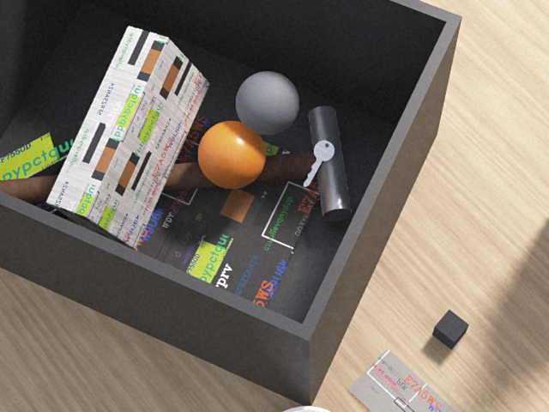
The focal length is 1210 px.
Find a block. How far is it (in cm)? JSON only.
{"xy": [450, 329], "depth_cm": 108.4}
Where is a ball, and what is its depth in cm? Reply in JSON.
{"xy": [267, 103], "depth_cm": 105.0}
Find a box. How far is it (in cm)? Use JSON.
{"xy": [129, 138], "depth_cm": 101.7}
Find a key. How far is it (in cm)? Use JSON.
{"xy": [321, 157], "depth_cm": 112.7}
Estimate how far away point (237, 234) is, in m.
1.13
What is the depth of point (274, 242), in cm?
113.0
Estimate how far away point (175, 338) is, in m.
1.08
